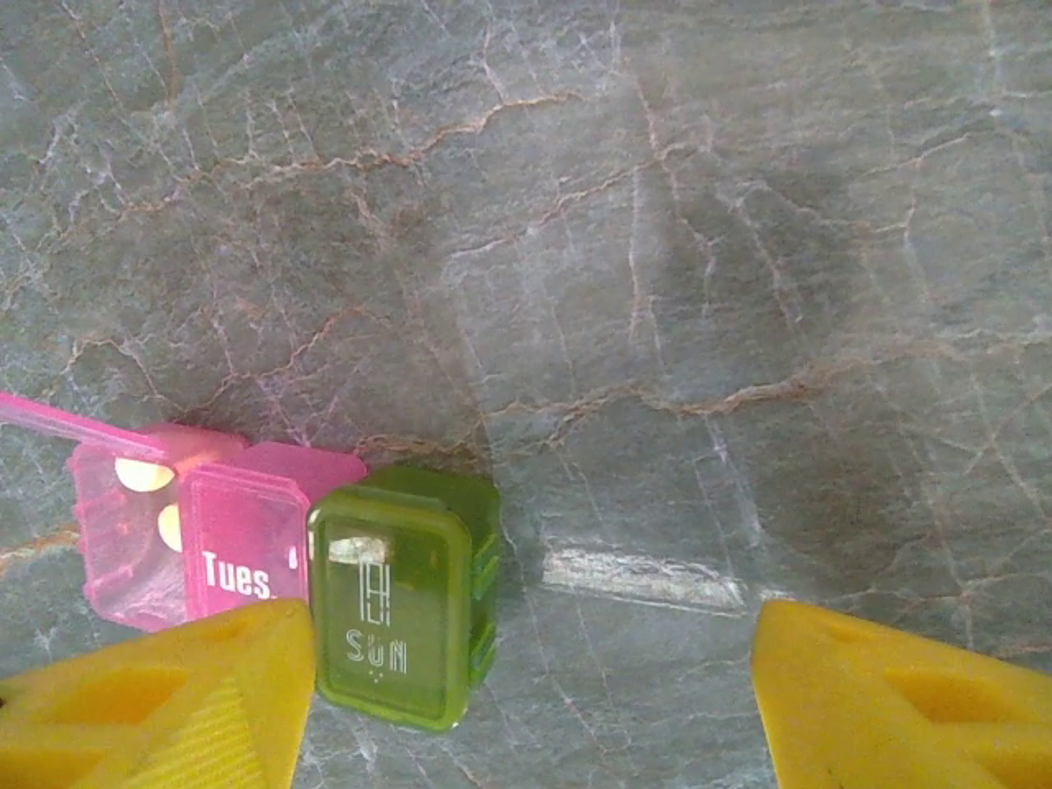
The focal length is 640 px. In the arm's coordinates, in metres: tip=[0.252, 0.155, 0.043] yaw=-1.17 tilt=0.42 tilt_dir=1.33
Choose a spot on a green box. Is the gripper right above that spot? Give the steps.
Green box: at (403, 600)
Where the gripper would land: (586, 547)
Error right in the picture ≈ -0.024 m
Error up in the picture ≈ -0.002 m
Picture right, in the arm's axes = (cos(yaw), sin(yaw)) = (cos(-1.17), sin(-1.17)) = (0.390, -0.921)
Picture up, in the arm's axes = (-sin(yaw), cos(yaw)) = (0.921, 0.390)
Move = error right · picture right + error up · picture up = -0.024 · (0.390, -0.921) + (-0.002) · (0.921, 0.390) = (-0.011, 0.021) m
New position = tip + move = (0.252, 0.155) + (-0.011, 0.021) = (0.241, 0.176) m
Distance to move = √((-0.011)² + 0.021²) = 0.024 m
Lined up (within 0.02 m)? 0.024 ≥ 0.02, so no
